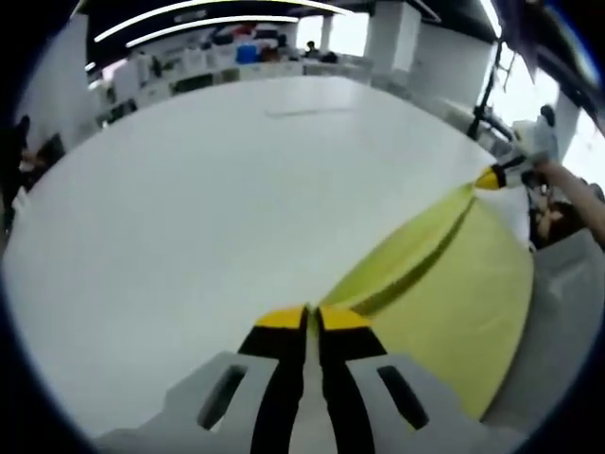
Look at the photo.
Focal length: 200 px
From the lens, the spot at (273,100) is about 0.49 metres away.
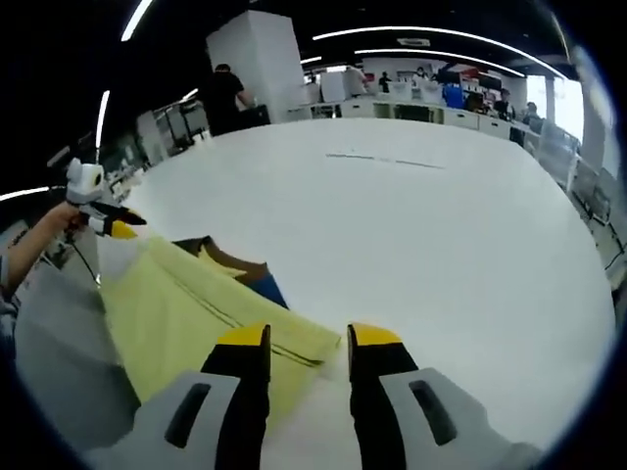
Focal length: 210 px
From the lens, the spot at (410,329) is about 0.14 metres away.
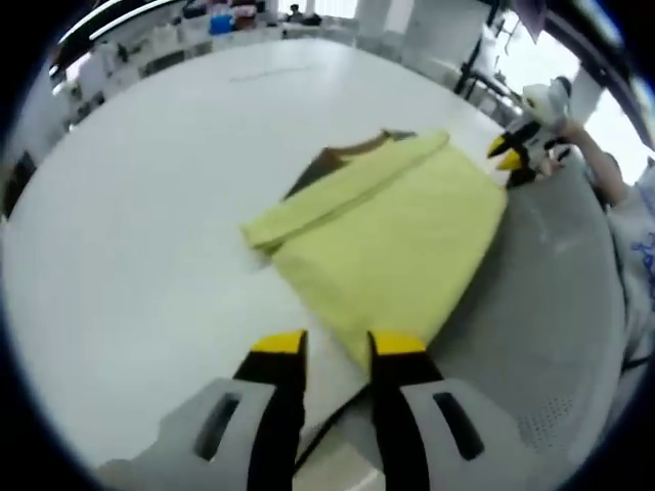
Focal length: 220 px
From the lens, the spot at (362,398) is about 0.13 metres away.
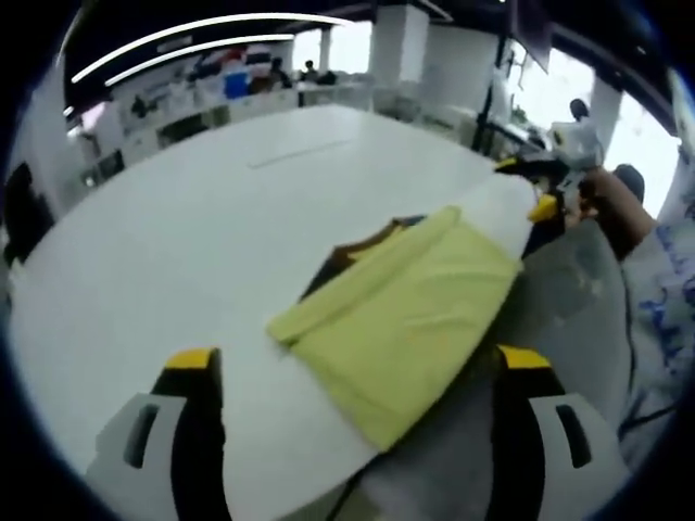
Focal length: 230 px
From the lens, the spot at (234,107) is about 1.70 metres away.
